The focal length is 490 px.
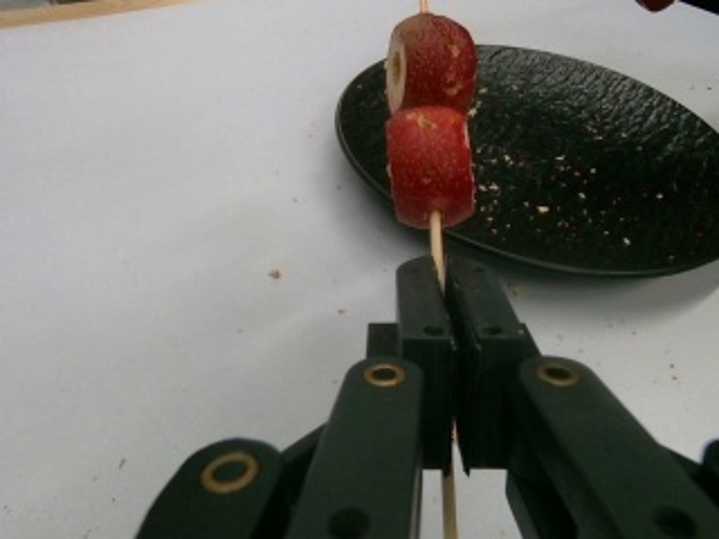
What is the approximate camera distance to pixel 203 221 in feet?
0.710

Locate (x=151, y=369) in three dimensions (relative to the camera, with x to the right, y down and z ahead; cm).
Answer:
(-6.9, 3.3, 16.5)

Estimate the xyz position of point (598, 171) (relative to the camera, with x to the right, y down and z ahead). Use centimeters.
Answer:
(12.4, -5.1, 24.5)

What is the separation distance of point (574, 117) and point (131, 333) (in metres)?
0.260

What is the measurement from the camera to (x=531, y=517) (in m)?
0.067

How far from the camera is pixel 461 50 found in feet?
0.350

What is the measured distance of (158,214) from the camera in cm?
21.8

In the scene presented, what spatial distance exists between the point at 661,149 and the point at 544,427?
25.9 cm

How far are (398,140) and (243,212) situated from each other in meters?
0.135

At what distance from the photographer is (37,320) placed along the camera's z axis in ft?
0.579

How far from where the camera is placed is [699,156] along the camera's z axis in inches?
9.72

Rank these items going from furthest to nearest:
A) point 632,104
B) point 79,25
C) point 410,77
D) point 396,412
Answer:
point 79,25, point 632,104, point 410,77, point 396,412

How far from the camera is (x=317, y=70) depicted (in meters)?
0.324

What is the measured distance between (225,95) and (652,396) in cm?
26.9

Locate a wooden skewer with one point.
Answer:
[434,236]

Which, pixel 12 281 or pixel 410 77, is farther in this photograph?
pixel 12 281

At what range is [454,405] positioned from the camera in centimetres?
8.2

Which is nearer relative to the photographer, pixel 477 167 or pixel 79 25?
pixel 477 167
